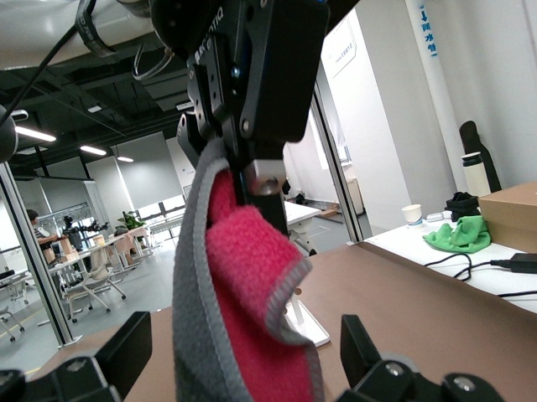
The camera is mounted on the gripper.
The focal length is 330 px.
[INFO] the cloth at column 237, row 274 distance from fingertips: 3.9 centimeters
